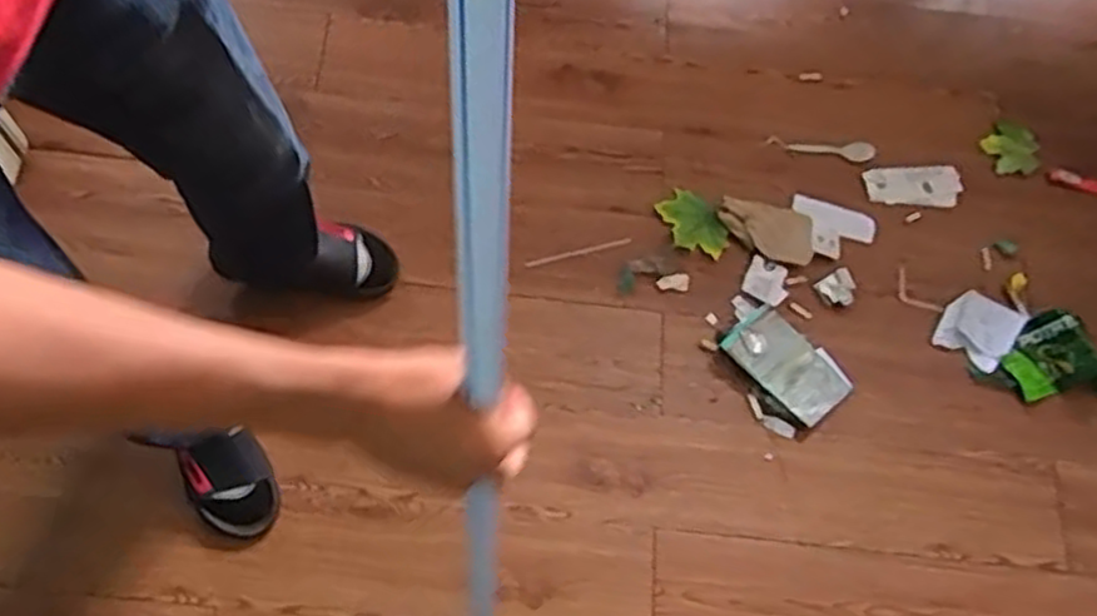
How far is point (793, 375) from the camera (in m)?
1.30
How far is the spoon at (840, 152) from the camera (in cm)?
146.9
